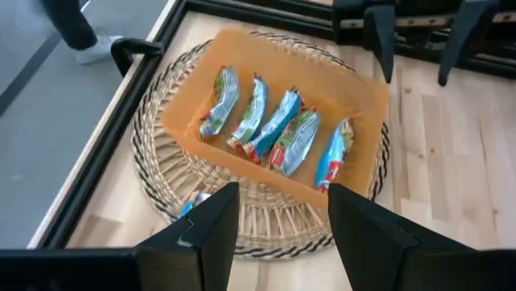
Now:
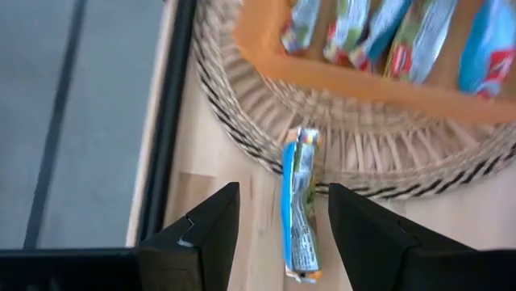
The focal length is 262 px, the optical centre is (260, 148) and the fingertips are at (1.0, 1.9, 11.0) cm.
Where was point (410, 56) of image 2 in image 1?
[283, 154]
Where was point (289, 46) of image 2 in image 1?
[203, 132]
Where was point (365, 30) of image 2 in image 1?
[258, 132]
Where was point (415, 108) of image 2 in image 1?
[287, 192]
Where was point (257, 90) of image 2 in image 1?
[175, 159]
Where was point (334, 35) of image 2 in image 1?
[236, 131]
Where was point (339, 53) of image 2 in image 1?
[237, 143]
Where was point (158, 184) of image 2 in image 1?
[66, 221]
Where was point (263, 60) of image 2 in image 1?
[184, 137]
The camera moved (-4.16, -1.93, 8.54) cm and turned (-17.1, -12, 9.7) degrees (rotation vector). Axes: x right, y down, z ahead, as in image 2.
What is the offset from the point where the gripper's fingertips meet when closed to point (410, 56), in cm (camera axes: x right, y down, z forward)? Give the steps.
In image 1: (283, 154)
Lens distortion: small
With the camera's turn undone = (283, 154) rotated by (17.1, 12, -9.7) degrees = (336, 63)
Disparity in x = 336 − 410 = -74 px
Pixels from centre = 336 − 260 = 76 px
Depth = (focal length × move right − pixels from centre × move ahead) / disparity = (262 × (-4.16) − 76 × 8.54) / (-74) = (-1089.92 − 649.04) / (-74) = -1738.96 / (-74) = 23.5 cm
Right of the camera ≈ 13.7 cm
Down from the camera ≈ -8.3 cm
Offset = (right, down, depth) − fingertips = (13.7, -8.3, 23.5) − (1.0, 1.9, 11.0) = (12.7, -10.2, 12.5) cm
Between the fingers? no
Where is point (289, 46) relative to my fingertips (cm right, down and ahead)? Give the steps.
In image 1: (203, 132)
Lens distortion: small
With the camera's turn undone = (203, 132) rotated by (17.1, 12, -9.7) degrees = (248, 57)
Disparity in x = 248 − 289 = -41 px
Pixels from centre = 248 − 260 = -12 px
Depth = (focal length × move right − pixels from centre × move ahead) / disparity = (262 × (-4.16) − (-12) × 8.54) / (-41) = (-1089.92 − (-102.48)) / (-41) = -987.44 / (-41) = 24.1 cm
Right of the camera = (x − centre x) × depth / focal length = (289 − 260) × 24.1 / 262 = 2.7 cm
Down from the camera = (y − centre y) × depth / focal length = (46 − 148) × 24.1 / 262 = -9.4 cm
Offset = (right, down, depth) − fingertips = (2.7, -9.4, 24.1) − (1.0, 1.9, 11.0) = (1.7, -11.3, 13.1) cm
Between the fingers? no
